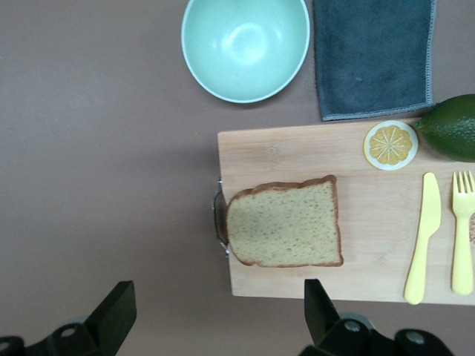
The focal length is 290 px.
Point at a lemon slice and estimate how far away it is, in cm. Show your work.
Position in the image: (391, 144)
Edge pixels: (364, 145), (417, 145)
Apparent size = 417 − 364 = 53 px
Real size ≈ 5.8 cm
Distance = focal length × real size / apparent size = 290 × 5.8 / 53 = 31.7 cm
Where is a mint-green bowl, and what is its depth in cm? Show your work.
Position in the image: (245, 47)
Edge pixels: (182, 51), (306, 51)
Apparent size = 306 − 182 = 124 px
Real size ≈ 13.1 cm
Distance = focal length × real size / apparent size = 290 × 13.1 / 124 = 30.6 cm
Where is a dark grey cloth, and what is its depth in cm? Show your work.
Position in the image: (373, 44)
Edge pixels: (315, 60), (430, 60)
Apparent size = 430 − 315 = 115 px
Real size ≈ 12.4 cm
Distance = focal length × real size / apparent size = 290 × 12.4 / 115 = 31.3 cm
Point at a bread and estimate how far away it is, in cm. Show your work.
Position in the image: (280, 224)
Edge pixels: (227, 230), (337, 220)
Apparent size = √((337 − 227)² + (230 − 220)²) = 110 px
Real size ≈ 13.8 cm
Distance = focal length × real size / apparent size = 290 × 13.8 / 110 = 36.4 cm
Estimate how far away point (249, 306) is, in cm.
42.9
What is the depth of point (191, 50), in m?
0.318
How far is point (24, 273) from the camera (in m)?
0.493
